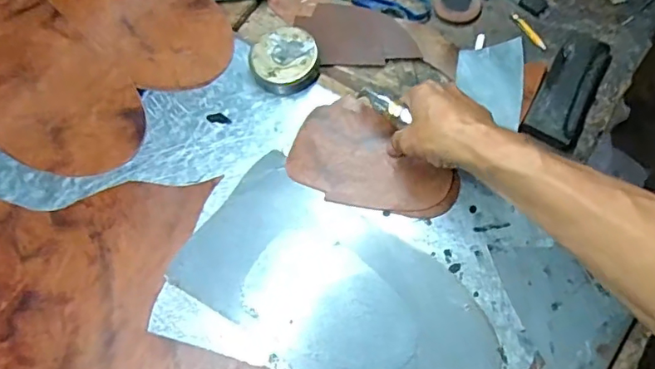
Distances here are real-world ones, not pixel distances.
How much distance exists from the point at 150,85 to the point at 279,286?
27.9cm

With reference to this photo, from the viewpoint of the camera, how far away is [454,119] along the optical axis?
1.453 feet

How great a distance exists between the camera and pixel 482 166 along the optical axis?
16.52 inches

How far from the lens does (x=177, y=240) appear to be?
1.755ft

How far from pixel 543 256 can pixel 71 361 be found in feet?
1.436

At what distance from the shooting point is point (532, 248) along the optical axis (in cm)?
49.6

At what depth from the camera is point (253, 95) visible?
0.605m

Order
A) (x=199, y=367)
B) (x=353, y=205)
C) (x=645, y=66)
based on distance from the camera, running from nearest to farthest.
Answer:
(x=199, y=367), (x=353, y=205), (x=645, y=66)

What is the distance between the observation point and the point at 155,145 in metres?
0.581

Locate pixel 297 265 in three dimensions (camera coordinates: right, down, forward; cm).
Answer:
(-2.8, 7.7, 51.4)

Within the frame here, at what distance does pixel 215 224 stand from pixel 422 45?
1.028 feet

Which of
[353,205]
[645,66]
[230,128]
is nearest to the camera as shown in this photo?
[353,205]

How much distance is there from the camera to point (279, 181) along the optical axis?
0.552m

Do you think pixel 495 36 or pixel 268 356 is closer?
pixel 268 356

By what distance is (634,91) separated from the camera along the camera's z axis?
1.619m

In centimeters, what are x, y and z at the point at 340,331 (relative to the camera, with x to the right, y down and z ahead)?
(1.2, 13.2, 48.5)

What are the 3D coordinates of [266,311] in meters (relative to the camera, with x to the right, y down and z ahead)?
(-0.057, 0.117, 0.498)

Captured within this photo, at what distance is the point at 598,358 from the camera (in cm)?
45.4

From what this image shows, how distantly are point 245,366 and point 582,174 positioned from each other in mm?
320

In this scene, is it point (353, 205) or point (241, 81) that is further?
point (241, 81)

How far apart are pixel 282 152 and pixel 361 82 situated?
136 mm

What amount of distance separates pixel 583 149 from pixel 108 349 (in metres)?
0.523

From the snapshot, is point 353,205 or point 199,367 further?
point 353,205
